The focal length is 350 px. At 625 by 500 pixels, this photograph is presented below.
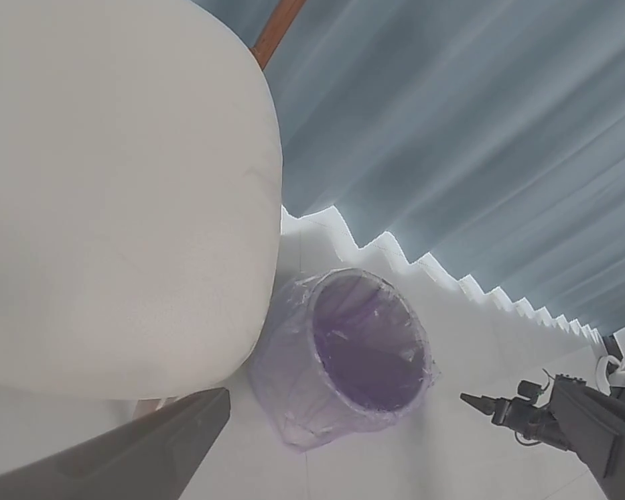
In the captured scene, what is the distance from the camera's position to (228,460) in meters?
0.51

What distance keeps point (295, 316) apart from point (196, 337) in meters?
0.31

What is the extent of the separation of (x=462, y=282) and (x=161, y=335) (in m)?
1.18

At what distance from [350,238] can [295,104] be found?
44.7 centimetres

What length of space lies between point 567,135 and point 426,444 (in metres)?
0.80

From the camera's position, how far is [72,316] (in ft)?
0.44

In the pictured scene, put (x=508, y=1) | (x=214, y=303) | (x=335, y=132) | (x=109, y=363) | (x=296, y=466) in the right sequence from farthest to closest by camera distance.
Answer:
1. (x=335, y=132)
2. (x=296, y=466)
3. (x=508, y=1)
4. (x=214, y=303)
5. (x=109, y=363)

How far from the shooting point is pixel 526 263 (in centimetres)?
105.5

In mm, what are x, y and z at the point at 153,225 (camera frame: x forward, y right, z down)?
(172, -80, -11)

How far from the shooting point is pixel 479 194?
821 millimetres

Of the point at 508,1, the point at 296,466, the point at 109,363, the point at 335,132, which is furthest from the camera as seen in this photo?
the point at 335,132

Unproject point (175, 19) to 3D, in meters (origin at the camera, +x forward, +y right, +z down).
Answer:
(0.276, -0.135, -0.206)

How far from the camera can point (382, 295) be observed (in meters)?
0.57

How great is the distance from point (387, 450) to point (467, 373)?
15.77 inches

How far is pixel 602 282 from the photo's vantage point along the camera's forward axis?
116.1 centimetres

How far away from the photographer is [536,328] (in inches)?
51.33

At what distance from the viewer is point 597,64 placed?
474 mm

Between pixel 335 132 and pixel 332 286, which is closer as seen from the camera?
pixel 332 286

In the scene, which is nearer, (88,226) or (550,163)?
(88,226)

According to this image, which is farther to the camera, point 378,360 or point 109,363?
point 378,360

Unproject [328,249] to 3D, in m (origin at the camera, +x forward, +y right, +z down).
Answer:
(0.895, 0.041, -0.001)

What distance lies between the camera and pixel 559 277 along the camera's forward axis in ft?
3.69

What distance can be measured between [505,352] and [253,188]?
3.905ft
